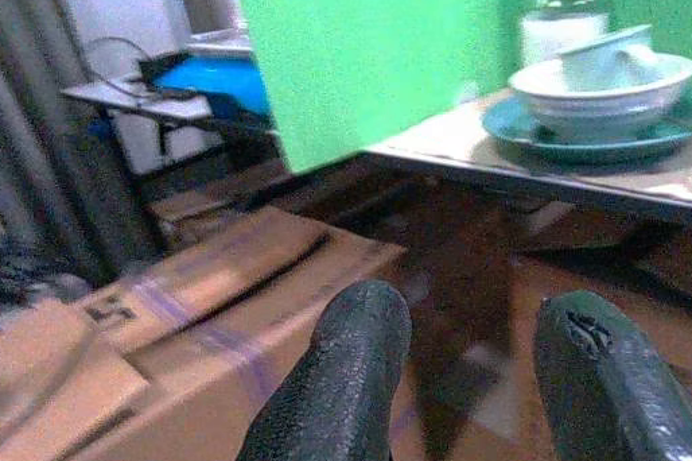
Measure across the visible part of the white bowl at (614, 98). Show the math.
True size ≈ 13.1 cm
Edges: (522, 103), (679, 95)
Size in the image = √((679 - 522)² + (103 - 95)²) = 157 px
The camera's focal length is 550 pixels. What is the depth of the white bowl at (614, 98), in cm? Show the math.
Depth = focal length · true size / size in the image = 550 · 13.1 / 157 = 45.9 cm
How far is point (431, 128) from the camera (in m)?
0.619
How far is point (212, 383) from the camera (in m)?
0.580
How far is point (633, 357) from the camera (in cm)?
7.1
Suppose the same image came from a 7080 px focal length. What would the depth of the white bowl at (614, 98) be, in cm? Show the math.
Depth = focal length · true size / size in the image = 7080 · 13.1 / 157 = 590.8 cm
